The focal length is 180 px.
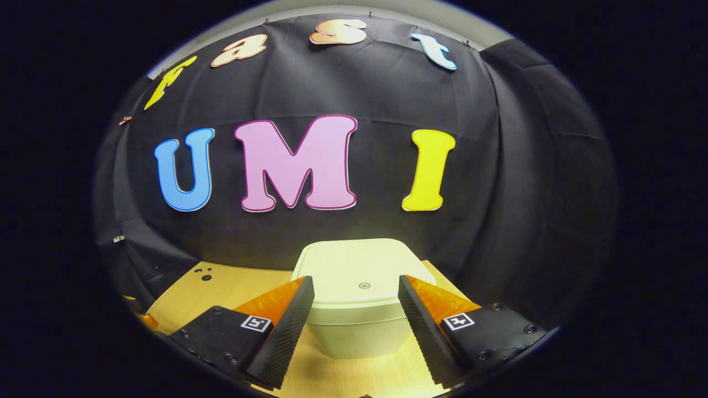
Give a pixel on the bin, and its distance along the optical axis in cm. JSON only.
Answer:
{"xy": [359, 309], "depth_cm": 18.2}

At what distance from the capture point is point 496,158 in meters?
0.51

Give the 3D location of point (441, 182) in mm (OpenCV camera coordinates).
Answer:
(281, -82, 523)

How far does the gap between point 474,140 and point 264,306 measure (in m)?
0.69

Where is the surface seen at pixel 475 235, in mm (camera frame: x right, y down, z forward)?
(521, 145, 627)

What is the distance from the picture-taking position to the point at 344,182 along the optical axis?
1.589 feet

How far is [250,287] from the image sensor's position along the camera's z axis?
52.0 centimetres

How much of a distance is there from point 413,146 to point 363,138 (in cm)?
14.7

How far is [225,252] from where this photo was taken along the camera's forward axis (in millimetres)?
580

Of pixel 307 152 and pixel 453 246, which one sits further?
pixel 453 246

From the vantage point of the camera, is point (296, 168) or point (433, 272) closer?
point (296, 168)

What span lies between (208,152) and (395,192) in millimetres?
601

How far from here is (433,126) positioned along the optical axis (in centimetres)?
44.4

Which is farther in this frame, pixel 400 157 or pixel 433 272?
pixel 433 272

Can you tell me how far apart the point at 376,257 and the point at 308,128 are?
382 mm

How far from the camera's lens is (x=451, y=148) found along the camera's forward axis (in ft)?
1.55

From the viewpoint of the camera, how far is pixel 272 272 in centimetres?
64.0

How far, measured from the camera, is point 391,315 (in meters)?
0.20
